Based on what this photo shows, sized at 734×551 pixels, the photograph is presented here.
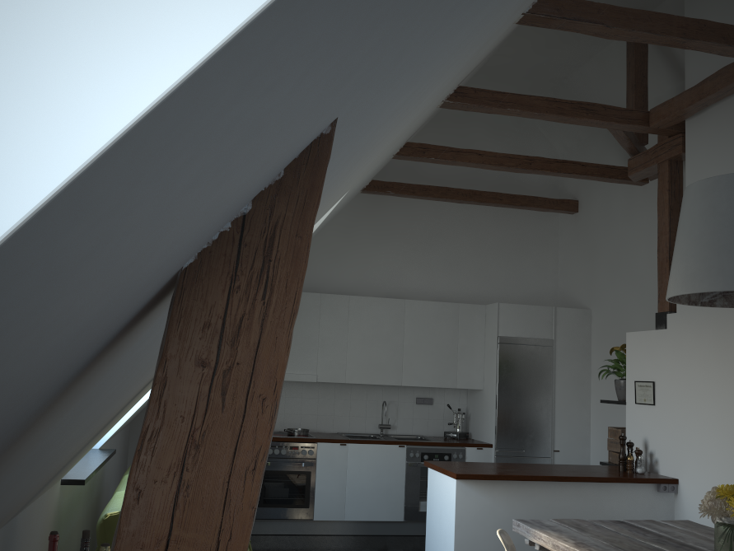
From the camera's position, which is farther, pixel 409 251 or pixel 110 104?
pixel 409 251

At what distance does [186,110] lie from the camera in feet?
1.24

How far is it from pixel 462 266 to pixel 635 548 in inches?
200

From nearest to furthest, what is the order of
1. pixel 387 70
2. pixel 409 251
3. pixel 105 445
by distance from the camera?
pixel 387 70 < pixel 105 445 < pixel 409 251

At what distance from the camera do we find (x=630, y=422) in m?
5.89

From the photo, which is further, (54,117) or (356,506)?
(356,506)

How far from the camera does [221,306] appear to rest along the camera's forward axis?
866 millimetres

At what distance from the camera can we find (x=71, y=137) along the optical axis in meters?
0.32

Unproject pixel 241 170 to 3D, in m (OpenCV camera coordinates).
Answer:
(-0.11, -0.10, 0.66)

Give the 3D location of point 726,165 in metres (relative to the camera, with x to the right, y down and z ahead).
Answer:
(2.45, -0.75, 5.05)

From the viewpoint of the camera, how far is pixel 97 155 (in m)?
0.33

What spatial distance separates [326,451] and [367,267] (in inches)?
84.4

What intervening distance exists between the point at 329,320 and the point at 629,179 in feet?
10.6

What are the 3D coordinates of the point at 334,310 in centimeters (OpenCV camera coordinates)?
(-34, 37, 751)

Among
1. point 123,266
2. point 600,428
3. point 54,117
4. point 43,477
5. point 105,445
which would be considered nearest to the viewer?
point 54,117

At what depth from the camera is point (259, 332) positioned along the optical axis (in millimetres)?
874

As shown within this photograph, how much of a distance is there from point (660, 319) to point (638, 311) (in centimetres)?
141

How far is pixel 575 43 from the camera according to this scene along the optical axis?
23.0 ft

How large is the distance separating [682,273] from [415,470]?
4.54 metres

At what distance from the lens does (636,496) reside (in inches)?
206

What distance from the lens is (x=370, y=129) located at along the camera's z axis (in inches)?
62.9

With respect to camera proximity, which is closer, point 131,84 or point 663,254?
point 131,84

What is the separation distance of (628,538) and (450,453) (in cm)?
362
